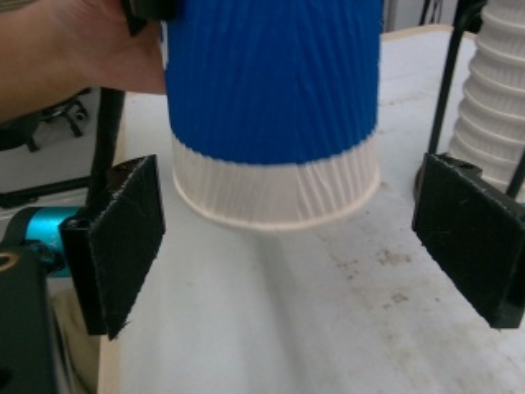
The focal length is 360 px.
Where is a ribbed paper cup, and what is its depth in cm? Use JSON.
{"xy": [274, 59], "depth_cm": 8.4}
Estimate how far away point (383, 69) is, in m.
0.469
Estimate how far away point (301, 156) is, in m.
0.096
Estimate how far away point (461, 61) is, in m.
0.463
